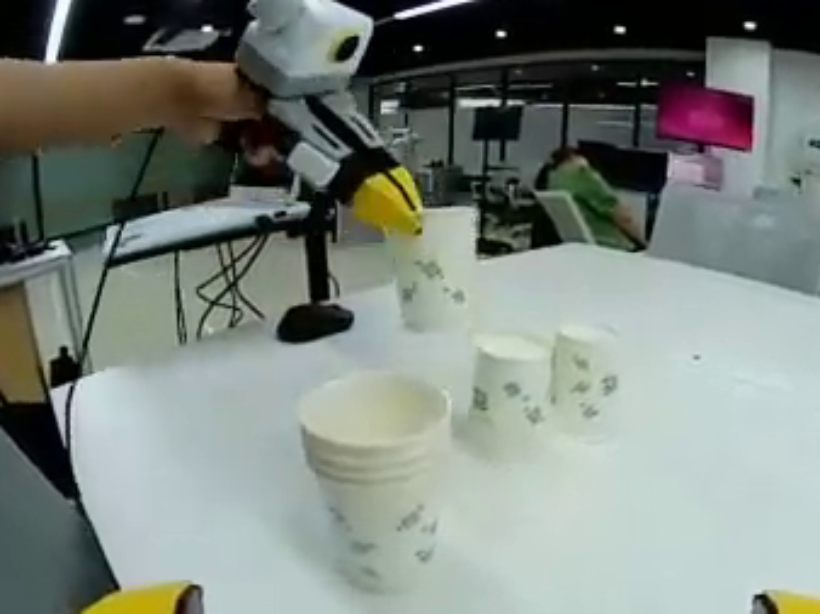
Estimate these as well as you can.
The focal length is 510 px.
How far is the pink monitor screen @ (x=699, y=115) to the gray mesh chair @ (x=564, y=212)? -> 1348 mm
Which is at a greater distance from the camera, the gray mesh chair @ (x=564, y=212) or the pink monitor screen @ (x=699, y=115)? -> the pink monitor screen
